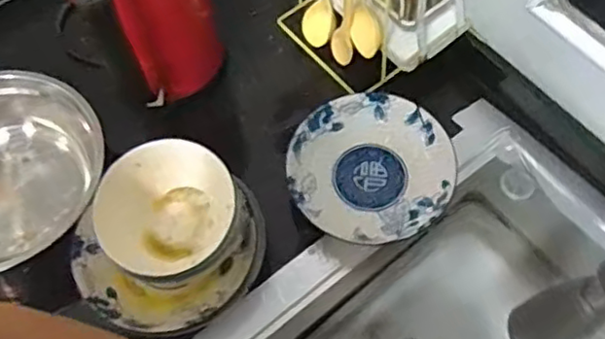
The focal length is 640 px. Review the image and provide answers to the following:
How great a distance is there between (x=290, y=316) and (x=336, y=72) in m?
0.302

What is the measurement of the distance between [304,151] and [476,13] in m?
0.249

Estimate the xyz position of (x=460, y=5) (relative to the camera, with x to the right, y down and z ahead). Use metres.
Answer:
(0.176, -0.183, 0.705)

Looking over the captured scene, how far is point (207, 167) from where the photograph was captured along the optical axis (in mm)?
627

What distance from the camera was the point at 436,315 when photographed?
67.8cm

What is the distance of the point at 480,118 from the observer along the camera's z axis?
736 millimetres

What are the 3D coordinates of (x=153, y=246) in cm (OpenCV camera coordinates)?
(-14.4, 7.5, 63.7)

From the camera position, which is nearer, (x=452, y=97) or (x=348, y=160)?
(x=348, y=160)

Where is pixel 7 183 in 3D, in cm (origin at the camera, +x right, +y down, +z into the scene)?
(-33.4, 1.6, 76.2)

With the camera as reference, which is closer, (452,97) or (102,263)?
(102,263)

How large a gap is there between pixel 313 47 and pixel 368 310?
323 mm

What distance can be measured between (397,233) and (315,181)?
10.8cm

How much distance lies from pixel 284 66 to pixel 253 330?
0.508 m

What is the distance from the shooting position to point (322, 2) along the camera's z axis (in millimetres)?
756

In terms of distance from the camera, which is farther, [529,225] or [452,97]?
[452,97]

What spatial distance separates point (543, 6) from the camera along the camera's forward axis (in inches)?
24.50

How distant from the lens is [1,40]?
879mm

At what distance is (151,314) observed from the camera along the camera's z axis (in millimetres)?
632

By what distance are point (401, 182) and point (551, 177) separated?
0.547ft

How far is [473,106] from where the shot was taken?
0.741 m

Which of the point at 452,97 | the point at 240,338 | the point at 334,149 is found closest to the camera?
the point at 240,338

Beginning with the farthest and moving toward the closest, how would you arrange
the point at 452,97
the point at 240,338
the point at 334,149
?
the point at 452,97, the point at 334,149, the point at 240,338

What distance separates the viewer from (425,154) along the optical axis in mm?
699
